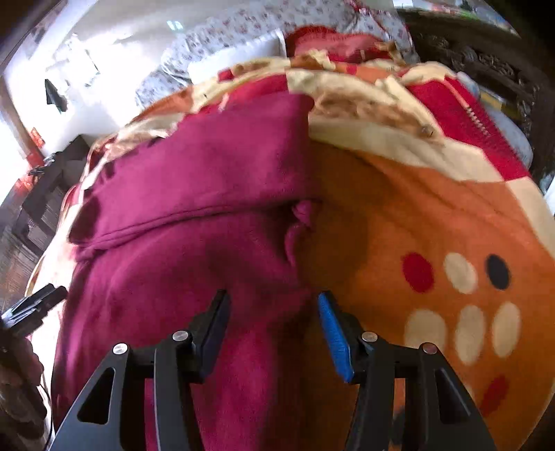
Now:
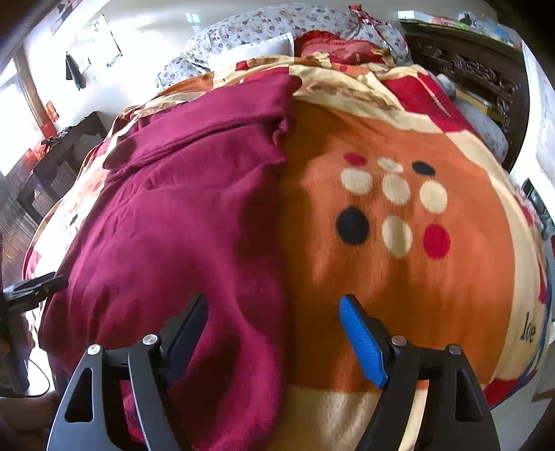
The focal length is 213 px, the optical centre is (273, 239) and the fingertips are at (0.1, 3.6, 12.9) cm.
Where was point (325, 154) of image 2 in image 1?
[372, 264]
